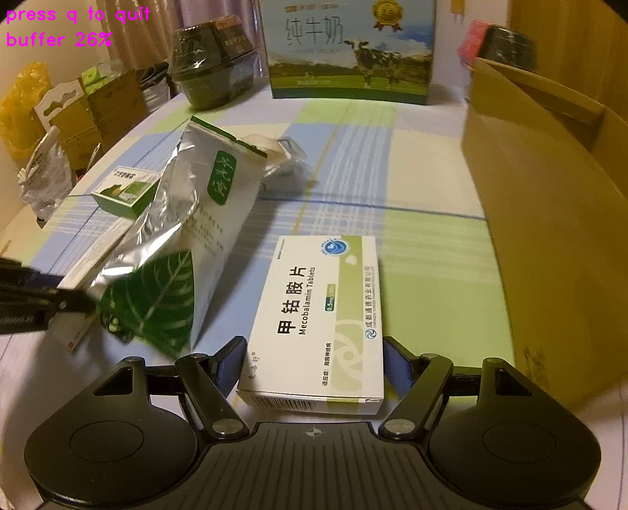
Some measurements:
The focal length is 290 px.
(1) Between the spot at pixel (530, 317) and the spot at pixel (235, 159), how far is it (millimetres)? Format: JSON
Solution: {"answer_mm": 246}
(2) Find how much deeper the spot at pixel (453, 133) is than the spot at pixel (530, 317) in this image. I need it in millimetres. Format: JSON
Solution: {"answer_mm": 205}
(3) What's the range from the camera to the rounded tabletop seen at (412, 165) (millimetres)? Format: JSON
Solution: {"answer_mm": 301}
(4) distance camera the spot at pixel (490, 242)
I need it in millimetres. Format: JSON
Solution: {"answer_mm": 227}
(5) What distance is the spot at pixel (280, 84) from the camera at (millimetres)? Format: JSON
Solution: {"answer_mm": 434}
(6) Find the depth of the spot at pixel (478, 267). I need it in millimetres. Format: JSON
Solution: {"answer_mm": 211}
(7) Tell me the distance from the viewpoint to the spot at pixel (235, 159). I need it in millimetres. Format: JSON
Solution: {"answer_mm": 223}
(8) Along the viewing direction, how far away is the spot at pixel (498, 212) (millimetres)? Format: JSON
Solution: {"answer_mm": 210}
